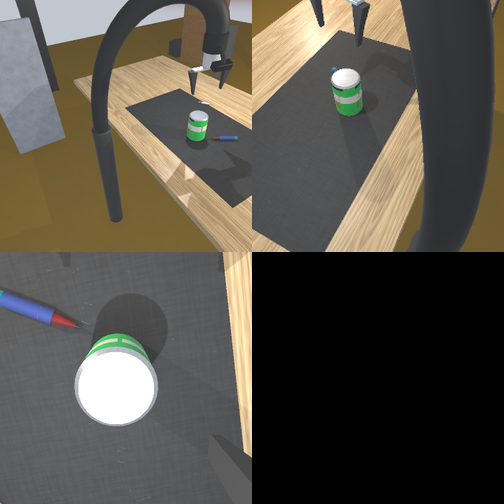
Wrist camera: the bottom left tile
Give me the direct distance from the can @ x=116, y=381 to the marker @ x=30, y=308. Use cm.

14.8

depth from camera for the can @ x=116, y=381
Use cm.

23.0

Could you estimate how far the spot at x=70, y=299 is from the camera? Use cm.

31.6

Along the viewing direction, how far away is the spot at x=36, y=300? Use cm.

31.6

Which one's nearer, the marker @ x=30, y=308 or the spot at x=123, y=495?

marker @ x=30, y=308

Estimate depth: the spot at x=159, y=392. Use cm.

35.0

